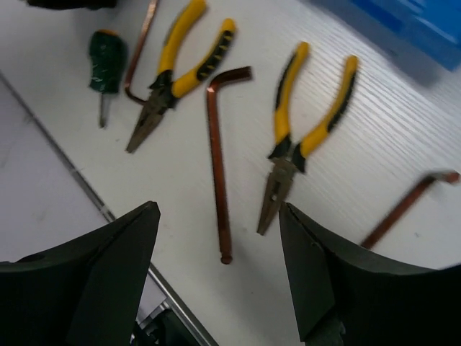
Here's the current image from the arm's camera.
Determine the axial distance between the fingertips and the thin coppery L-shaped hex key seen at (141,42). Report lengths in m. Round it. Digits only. 0.21
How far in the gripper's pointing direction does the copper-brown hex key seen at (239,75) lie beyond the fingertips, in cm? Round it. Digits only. 15
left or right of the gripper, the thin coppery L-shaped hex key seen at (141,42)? left
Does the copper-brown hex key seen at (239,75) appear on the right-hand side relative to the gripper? Yep
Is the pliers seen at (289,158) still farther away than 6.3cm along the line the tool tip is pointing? Yep
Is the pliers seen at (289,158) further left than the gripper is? Nope
